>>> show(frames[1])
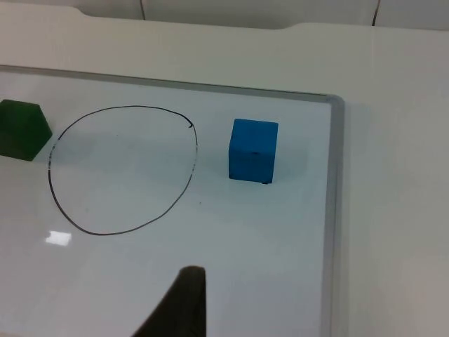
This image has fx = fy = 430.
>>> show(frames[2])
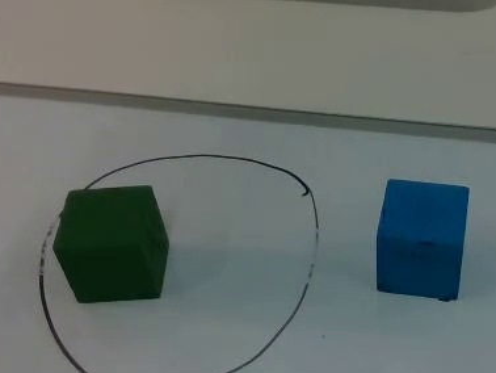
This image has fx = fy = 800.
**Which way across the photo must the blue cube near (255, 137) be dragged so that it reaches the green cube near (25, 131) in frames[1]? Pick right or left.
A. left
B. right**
A.

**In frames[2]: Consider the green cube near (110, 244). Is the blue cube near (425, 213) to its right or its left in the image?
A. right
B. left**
A.

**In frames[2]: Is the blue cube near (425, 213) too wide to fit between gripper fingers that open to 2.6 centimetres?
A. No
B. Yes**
B.

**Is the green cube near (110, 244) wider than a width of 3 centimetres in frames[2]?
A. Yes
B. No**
A.

